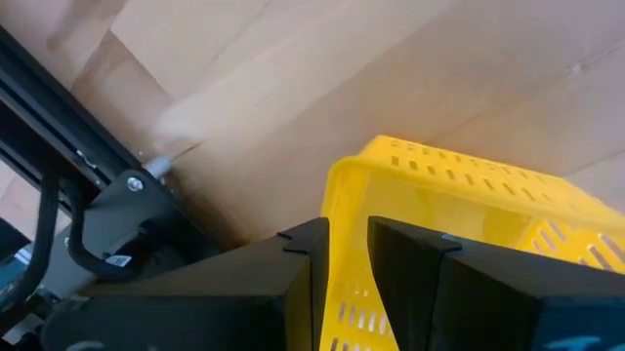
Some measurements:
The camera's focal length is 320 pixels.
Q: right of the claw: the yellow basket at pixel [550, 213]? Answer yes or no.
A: Yes
